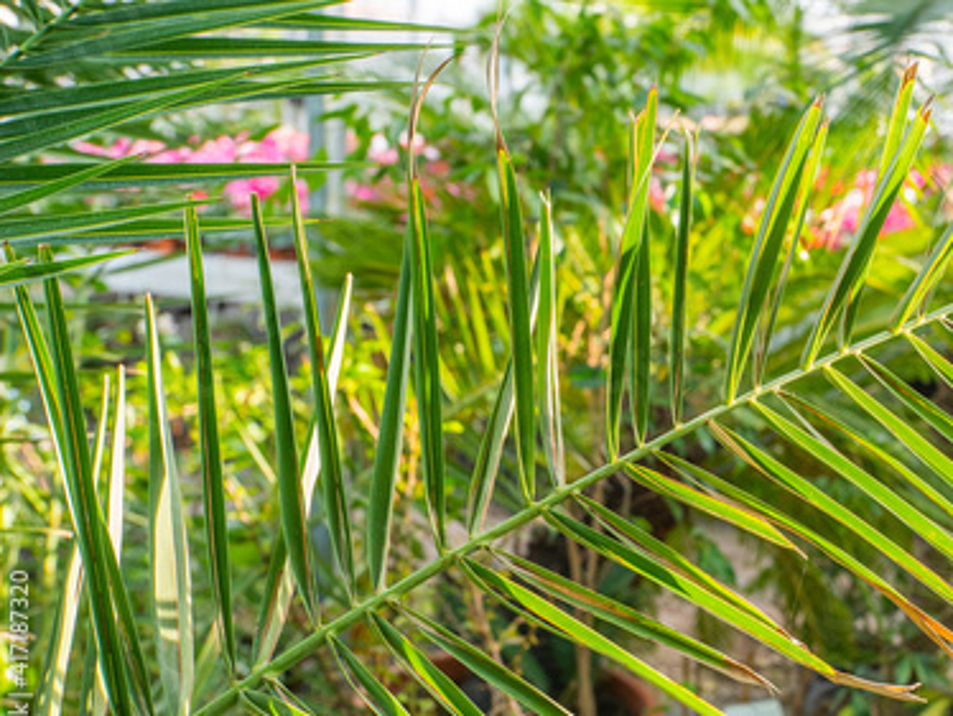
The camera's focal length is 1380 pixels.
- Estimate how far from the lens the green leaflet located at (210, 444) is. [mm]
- That's 742 mm.
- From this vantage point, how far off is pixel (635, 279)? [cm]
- Roughly 80.8 cm.
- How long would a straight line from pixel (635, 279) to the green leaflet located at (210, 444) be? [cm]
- It's about 25.6 cm.
